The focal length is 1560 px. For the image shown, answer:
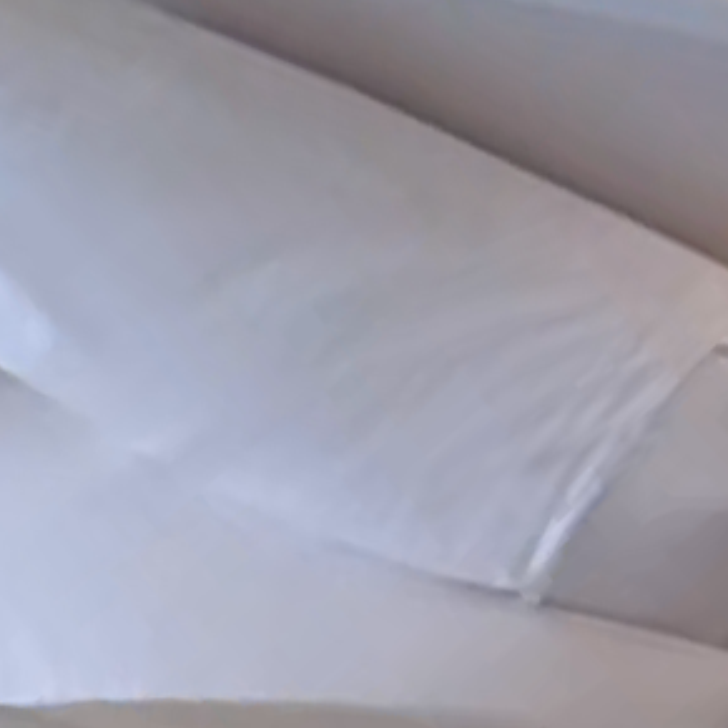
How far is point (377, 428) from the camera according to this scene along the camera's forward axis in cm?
95.3

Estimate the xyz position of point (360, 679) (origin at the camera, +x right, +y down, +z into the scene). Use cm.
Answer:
(-0.3, 20.0, 97.6)

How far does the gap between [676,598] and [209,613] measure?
30.7 centimetres

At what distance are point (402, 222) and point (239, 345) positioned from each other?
0.124m

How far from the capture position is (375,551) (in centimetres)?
98.2

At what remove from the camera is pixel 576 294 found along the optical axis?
92.9cm

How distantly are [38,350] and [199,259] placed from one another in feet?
0.549

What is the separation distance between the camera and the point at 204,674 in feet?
3.209

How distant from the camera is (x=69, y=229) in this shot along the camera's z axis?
94.4 cm

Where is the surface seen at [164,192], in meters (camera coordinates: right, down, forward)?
(-0.117, -0.100, 0.934)

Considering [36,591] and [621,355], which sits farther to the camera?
[36,591]

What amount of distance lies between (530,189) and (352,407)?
17.9 cm

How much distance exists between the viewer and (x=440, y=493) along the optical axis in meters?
0.959

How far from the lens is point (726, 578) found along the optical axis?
3.322 feet

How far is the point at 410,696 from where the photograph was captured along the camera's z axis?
3.184 feet

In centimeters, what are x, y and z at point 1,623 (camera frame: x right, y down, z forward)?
(-23.7, 17.0, 101.8)

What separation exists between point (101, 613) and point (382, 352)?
25.0 centimetres

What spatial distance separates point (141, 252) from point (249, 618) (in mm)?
238

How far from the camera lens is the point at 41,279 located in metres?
0.979
